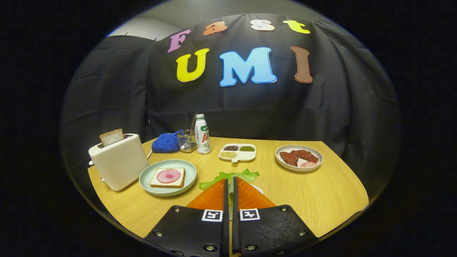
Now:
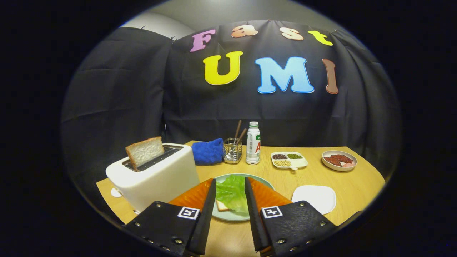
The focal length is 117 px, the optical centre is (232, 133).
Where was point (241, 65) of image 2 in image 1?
[206, 61]
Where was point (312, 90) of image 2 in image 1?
[274, 80]
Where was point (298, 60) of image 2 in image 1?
[262, 50]
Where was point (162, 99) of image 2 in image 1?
[144, 97]
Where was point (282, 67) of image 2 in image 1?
[245, 59]
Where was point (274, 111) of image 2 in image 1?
[234, 104]
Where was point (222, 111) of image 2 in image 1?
[190, 106]
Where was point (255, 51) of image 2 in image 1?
[222, 46]
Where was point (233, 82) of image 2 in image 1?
[199, 78]
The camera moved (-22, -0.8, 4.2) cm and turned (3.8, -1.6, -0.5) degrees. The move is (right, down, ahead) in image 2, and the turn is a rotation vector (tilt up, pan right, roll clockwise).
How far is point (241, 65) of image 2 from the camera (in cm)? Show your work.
Match in image 1: (206, 61)
Lens distortion: too large to triangulate
Estimated depth ~ 68.1 cm
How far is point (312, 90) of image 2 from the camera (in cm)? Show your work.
Match in image 1: (274, 80)
Lens distortion: too large to triangulate
Estimated depth ~ 55.6 cm
